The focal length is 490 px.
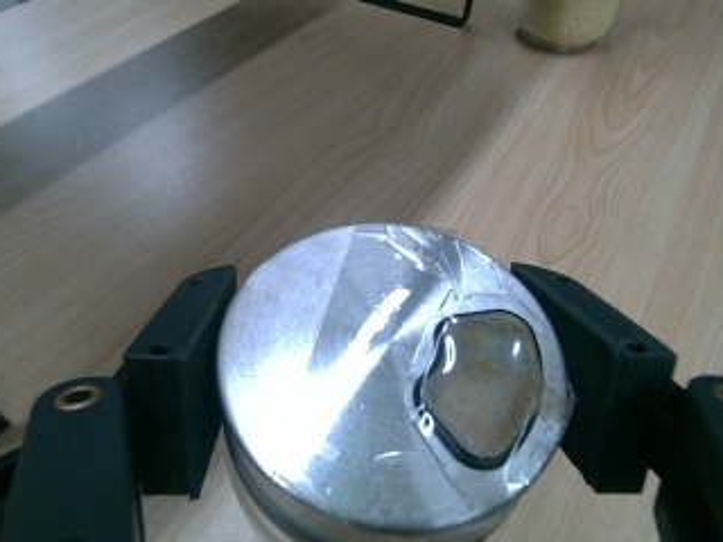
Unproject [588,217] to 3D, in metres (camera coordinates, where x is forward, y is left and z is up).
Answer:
(0.382, -0.169, 0.040)

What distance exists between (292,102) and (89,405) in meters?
0.45

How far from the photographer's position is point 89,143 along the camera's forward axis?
42.4 centimetres

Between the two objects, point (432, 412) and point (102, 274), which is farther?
point (102, 274)

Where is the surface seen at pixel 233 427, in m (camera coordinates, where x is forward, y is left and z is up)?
(0.073, 0.019, -0.024)

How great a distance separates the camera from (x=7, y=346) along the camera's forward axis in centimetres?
28.4

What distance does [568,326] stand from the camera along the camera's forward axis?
0.09 meters

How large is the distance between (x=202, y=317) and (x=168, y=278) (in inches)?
10.55

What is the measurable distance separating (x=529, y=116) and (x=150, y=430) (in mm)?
475

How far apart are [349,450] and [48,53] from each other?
2.114 feet

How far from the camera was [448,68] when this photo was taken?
0.53 meters

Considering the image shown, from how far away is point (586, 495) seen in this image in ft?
0.81

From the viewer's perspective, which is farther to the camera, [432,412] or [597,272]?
[597,272]

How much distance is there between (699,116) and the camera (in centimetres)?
48.1

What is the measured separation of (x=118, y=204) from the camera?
37.5 centimetres

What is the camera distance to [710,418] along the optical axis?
0.07 meters

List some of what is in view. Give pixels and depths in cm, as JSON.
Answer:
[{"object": "jar", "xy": [392, 378], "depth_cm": 7.8}]

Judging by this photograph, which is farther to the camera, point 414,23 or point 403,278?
point 414,23
